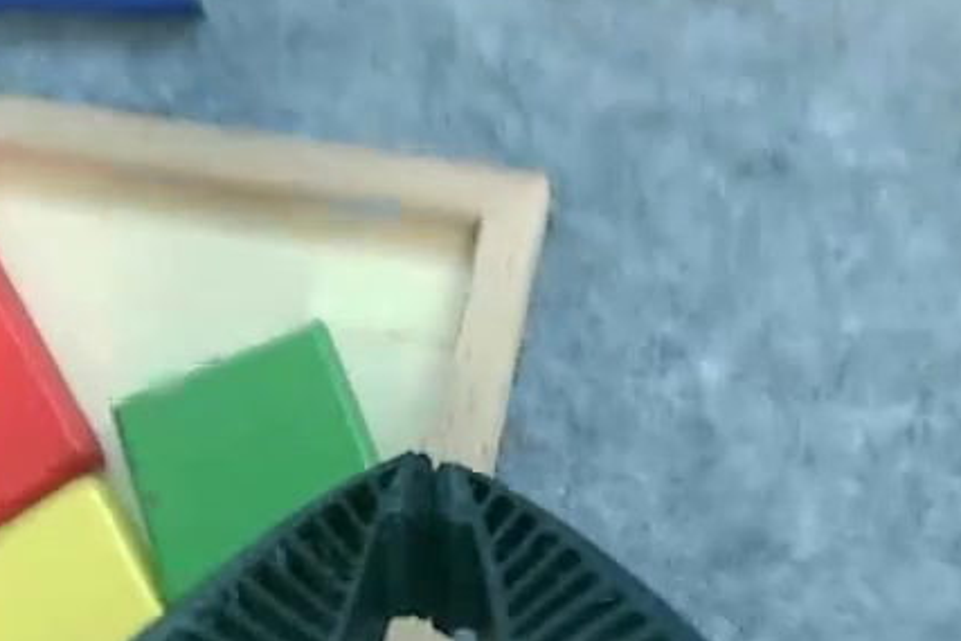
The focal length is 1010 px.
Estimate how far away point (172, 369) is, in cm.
16.7
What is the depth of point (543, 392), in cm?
16.3
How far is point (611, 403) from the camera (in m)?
0.161
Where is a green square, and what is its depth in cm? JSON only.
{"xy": [235, 444], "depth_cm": 15.4}
